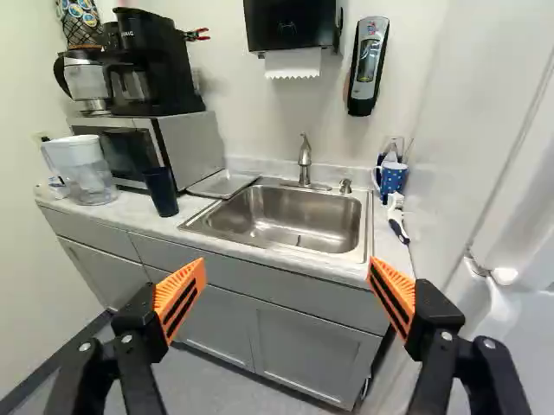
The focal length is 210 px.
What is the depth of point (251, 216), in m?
1.043
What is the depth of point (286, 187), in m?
0.990
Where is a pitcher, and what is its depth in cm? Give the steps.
Pixel: (80, 171)
Edges: (67, 136), (90, 204)
Span in pixels = √((90 − 67)² + (204 − 136)²) = 72 px
Physical span ≈ 26.0 cm
Distance from the camera = focal length × physical span ÷ span in pixels = 210 × 26.0 ÷ 72 = 75.8 cm
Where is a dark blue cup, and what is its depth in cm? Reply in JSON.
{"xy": [162, 193], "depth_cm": 70.5}
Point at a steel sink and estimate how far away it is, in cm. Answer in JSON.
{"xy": [363, 227], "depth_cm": 67.9}
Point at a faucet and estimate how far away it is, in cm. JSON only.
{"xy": [304, 160], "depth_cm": 91.9}
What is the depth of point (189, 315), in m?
0.916
